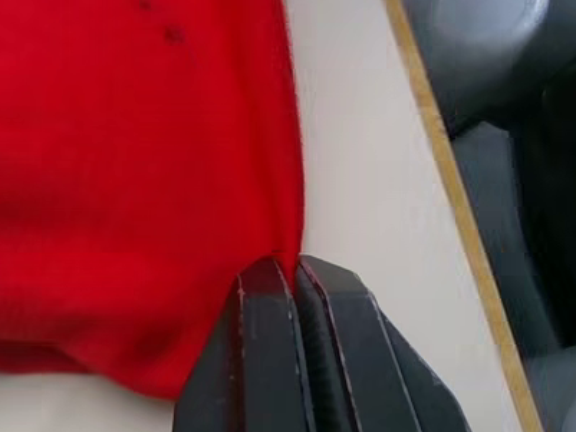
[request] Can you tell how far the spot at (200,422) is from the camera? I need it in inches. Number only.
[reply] 2.4
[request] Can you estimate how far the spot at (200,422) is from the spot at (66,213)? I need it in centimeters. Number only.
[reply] 5.2
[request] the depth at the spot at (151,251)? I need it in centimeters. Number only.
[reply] 9.9
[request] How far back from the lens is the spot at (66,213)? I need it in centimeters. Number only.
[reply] 9.7
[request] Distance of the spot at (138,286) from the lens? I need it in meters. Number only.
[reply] 0.094
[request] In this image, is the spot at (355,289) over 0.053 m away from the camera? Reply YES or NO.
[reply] YES
